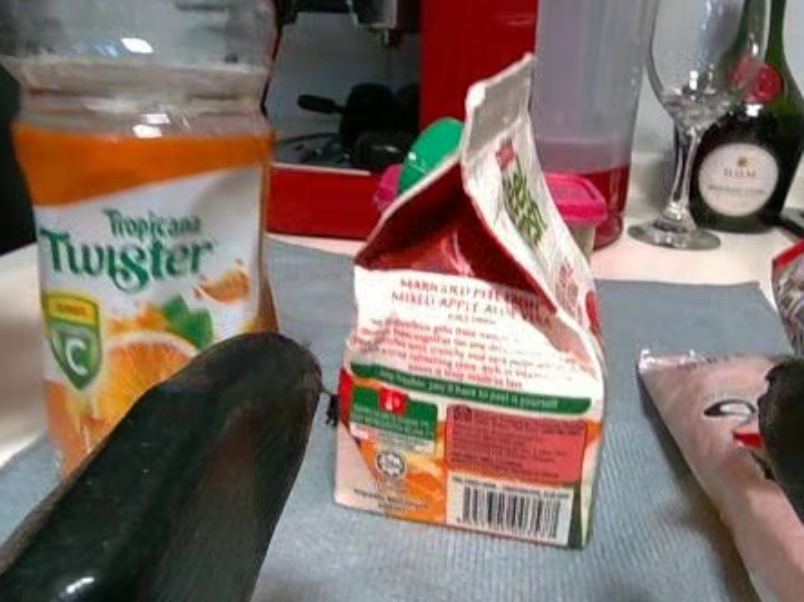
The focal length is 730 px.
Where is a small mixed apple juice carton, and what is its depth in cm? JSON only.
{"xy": [478, 354], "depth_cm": 17.0}
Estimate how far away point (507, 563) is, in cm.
17.7
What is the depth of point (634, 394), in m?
0.262
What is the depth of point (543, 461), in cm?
17.5
